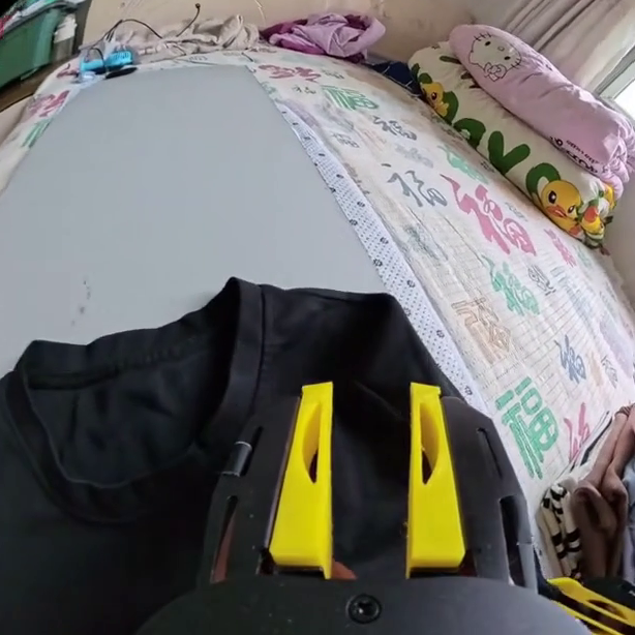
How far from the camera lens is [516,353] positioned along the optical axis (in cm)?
34.4

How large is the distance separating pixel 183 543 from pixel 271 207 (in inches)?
13.59

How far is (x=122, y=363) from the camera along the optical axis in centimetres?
19.7

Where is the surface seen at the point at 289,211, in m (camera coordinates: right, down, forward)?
(-0.038, -0.131, 0.356)

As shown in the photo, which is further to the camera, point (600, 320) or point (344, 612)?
point (600, 320)

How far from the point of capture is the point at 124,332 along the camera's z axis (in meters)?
0.214

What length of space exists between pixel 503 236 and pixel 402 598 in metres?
0.671

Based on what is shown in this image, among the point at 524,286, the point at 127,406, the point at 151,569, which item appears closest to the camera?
the point at 151,569

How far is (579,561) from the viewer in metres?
0.164

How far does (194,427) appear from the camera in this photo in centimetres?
18.5

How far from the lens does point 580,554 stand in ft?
0.547

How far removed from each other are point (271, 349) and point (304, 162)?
0.341 meters

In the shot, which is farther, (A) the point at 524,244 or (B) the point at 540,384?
(A) the point at 524,244

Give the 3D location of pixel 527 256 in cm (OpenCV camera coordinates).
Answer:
(45.3, -15.8, 53.5)

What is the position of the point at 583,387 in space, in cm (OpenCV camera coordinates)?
(47.5, 10.2, 36.6)

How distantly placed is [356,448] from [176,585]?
165 mm

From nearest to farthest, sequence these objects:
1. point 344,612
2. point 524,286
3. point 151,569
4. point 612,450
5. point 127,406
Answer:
point 344,612, point 151,569, point 127,406, point 612,450, point 524,286

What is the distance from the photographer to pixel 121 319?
0.226 m

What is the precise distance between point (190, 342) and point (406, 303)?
227mm

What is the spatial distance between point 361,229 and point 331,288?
123 mm

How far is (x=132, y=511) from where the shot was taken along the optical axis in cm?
14.3

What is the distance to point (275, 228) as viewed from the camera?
33.2cm

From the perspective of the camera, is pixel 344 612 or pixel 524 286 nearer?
pixel 344 612
